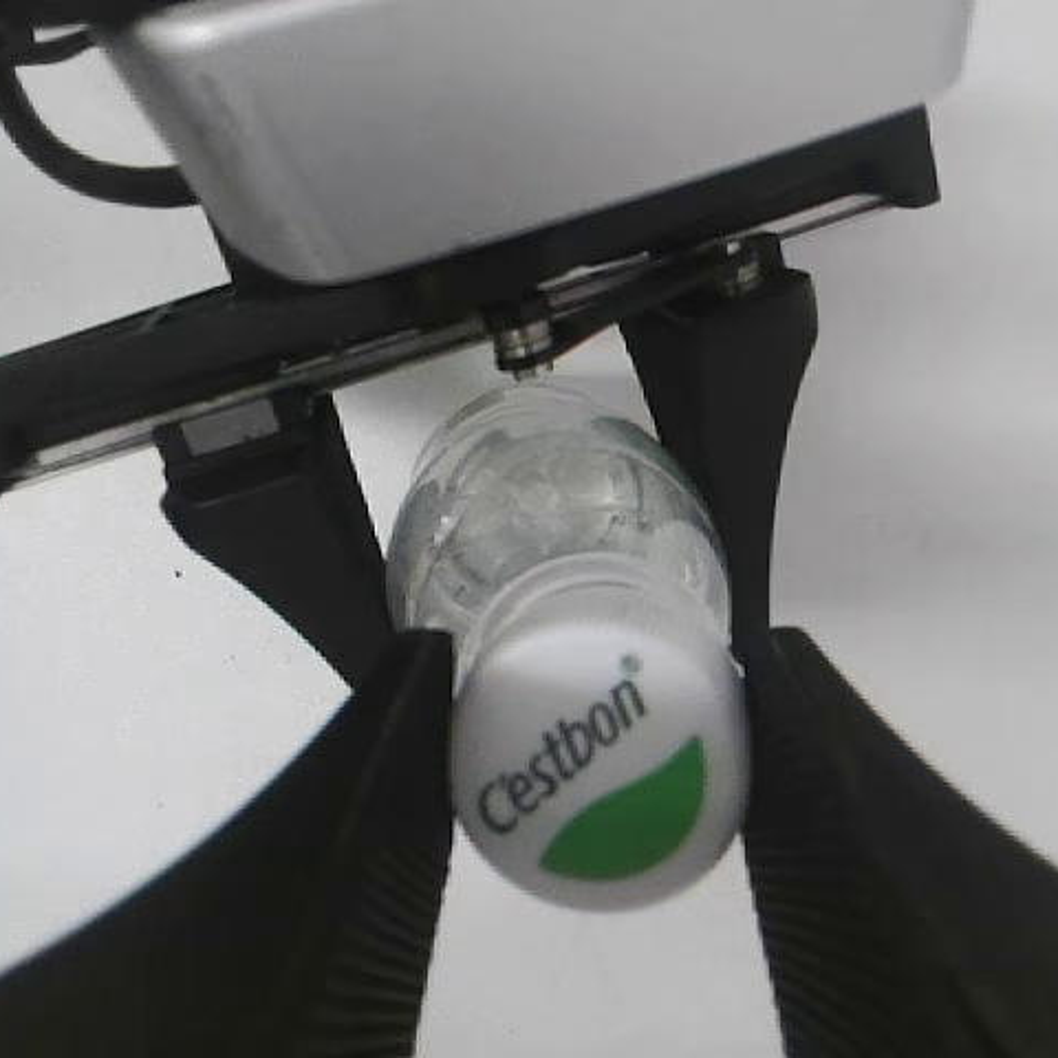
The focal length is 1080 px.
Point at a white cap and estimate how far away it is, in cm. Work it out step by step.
Location: (600, 739)
Edges: (599, 583), (599, 907)
Span in pixels = 907 - 583 = 324 px
Real span ≈ 3.2 cm
Depth = focal length * real span / span in pixels = 1080 * 3.2 / 324 = 10.7 cm
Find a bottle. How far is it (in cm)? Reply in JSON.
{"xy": [556, 792], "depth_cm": 10.6}
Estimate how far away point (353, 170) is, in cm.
8.8
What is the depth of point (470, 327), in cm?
17.0
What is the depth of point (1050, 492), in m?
0.31
